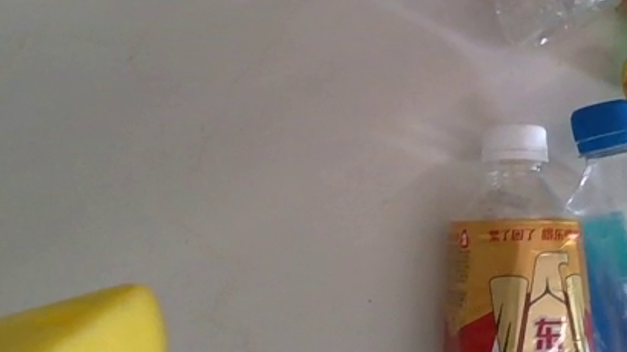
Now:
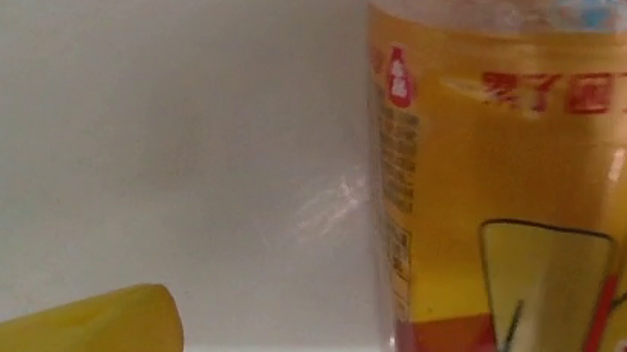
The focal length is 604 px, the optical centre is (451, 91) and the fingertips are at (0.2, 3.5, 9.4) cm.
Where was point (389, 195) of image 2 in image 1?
[459, 280]
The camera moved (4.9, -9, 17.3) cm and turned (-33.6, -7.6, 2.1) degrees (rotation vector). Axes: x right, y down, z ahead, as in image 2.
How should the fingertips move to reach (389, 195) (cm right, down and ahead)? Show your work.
Same point in image 1: (459, 280)
Lens distortion: small
Without the rotation = (459, 280) rotated by (33.6, 7.6, -2.1) degrees = (542, -87)
Shift in y = -87 - 195 = -282 px
Pixels from centre = -87 - 91 = -178 px
Depth = (focal length * move down - pixels from centre * move ahead) / shift = (604 * (-9) - (-178) * 17.3) / (-282) = (-5436 - (-3079.4)) / (-282) = -2356.6 / (-282) = 8.4 cm
Right of the camera = (x - centre x) * depth / focal length = (389 - 451) * 8.4 / 604 = -0.9 cm
Down from the camera = (y - centre y) * depth / focal length = (195 - 91) * 8.4 / 604 = 1.4 cm
Offset = (right, down, depth) - fingertips = (-0.9, 1.4, 8.4) - (0.2, 3.5, 9.4) = (-1.1, -2.1, -1.0) cm
Would the fingertips close on that exact spot? no
